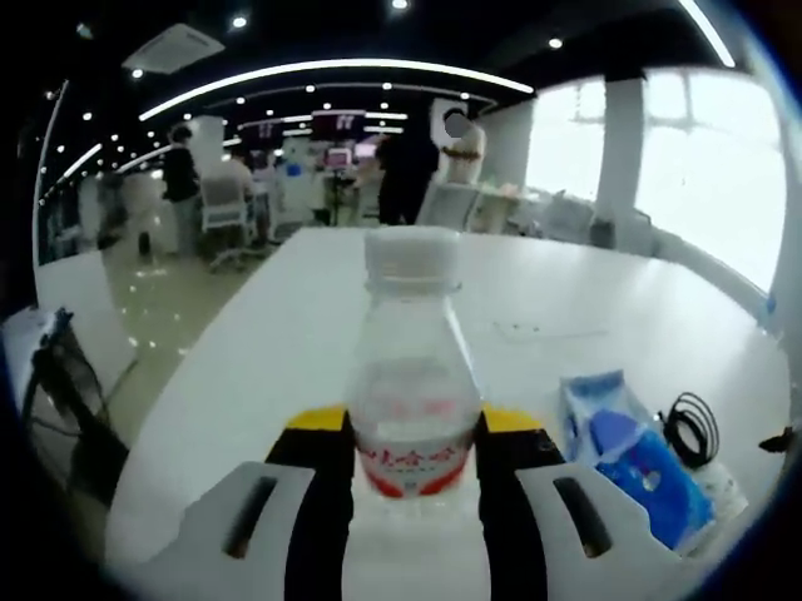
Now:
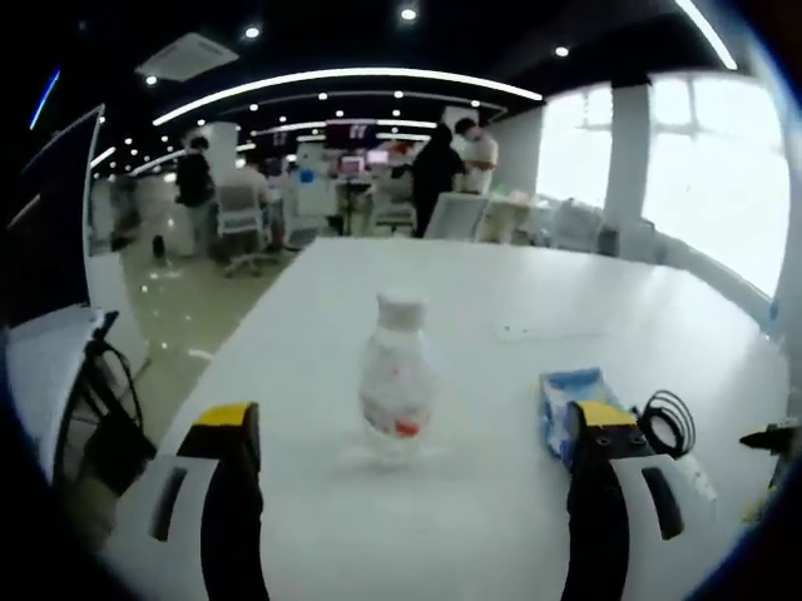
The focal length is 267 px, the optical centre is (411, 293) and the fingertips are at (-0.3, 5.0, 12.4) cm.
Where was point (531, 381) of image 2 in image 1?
[550, 387]
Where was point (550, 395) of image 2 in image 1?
[574, 404]
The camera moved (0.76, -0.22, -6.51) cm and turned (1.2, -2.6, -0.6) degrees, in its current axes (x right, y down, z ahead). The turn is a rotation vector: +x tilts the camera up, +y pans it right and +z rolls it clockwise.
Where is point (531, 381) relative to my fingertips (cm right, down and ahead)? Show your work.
Match in image 1: (550, 387)
Lens distortion: too large to triangulate
Depth by eye: about 32.0 cm
Right of the camera: about 16.2 cm
Down from the camera: about 11.9 cm
From the fingertips = (right, down, depth) - fingertips = (16.2, 11.9, 32.0) - (-0.3, 5.0, 12.4) = (16.5, 6.9, 19.6) cm
Would closing now pinch that exact spot? no
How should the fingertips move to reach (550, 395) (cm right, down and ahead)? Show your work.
Match in image 1: (574, 404)
Lens distortion: too large to triangulate
Depth by eye: about 28.0 cm
Right of the camera: about 17.2 cm
Down from the camera: about 12.6 cm
From the fingertips = (right, down, depth) - fingertips = (17.2, 12.6, 28.0) - (-0.3, 5.0, 12.4) = (17.5, 7.6, 15.6) cm
Would closing now pinch that exact spot? no
